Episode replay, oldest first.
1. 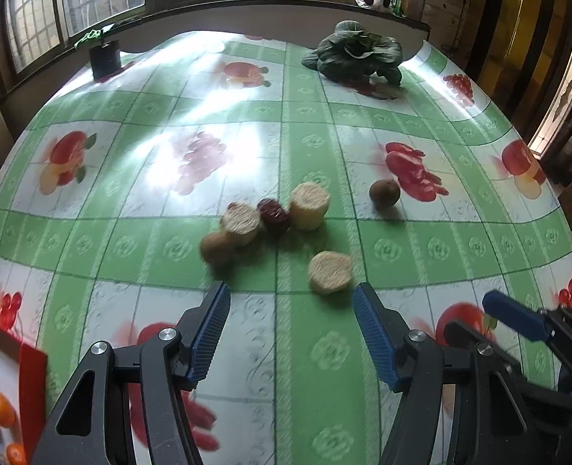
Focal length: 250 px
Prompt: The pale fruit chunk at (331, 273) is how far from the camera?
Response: 148 millimeters.

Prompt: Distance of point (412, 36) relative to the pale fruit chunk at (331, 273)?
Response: 1397 millimeters.

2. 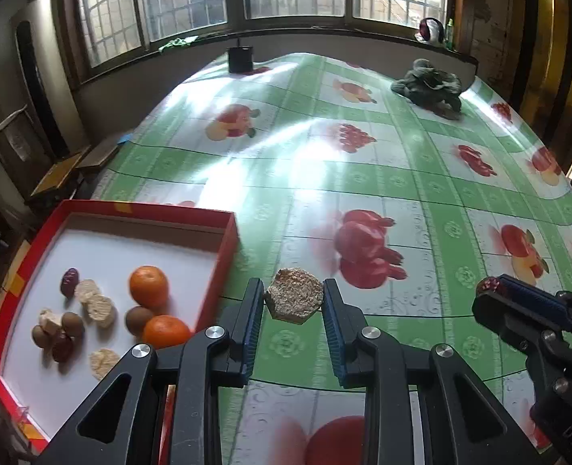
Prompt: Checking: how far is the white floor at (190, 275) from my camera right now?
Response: 197 millimeters.

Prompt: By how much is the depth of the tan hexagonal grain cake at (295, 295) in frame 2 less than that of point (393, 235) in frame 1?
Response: 72 millimeters.

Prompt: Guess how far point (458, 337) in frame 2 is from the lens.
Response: 149 millimeters.

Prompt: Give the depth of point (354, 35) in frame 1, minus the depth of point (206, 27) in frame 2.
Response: -732 millimeters.

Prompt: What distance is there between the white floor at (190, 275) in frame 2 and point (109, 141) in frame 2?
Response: 1436 millimeters.

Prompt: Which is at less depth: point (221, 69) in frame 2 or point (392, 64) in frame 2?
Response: Point (221, 69) in frame 2.

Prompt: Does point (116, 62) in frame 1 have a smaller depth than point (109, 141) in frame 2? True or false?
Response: True.

